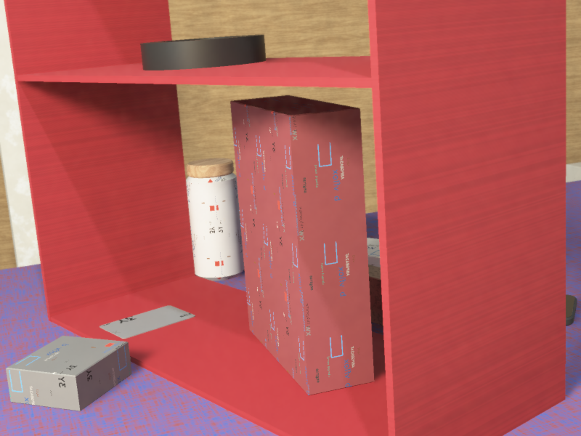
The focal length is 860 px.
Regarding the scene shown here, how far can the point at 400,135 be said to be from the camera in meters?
0.513

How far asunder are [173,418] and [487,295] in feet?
0.887

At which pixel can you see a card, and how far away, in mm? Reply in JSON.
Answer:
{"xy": [147, 321], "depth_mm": 901}

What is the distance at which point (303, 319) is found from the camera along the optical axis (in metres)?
0.683

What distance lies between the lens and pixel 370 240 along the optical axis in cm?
107.5

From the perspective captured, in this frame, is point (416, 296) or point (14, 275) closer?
point (416, 296)

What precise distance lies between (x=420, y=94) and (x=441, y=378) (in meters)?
0.187

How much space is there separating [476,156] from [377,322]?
1.099 feet

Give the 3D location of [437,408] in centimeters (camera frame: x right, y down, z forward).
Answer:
(9.7, 12.6, 57.0)

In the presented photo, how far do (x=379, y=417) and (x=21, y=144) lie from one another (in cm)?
170.2

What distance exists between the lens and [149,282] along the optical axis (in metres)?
1.017

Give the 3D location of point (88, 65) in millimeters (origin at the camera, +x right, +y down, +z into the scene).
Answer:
(-218, -165, 932)

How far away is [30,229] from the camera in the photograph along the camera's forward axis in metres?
2.197

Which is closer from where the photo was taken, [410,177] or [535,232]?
[410,177]

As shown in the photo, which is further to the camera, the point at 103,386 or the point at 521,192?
the point at 103,386

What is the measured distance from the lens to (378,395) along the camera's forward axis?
68.9 centimetres

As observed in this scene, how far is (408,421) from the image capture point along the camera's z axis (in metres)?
0.552

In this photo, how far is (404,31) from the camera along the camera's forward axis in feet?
1.654
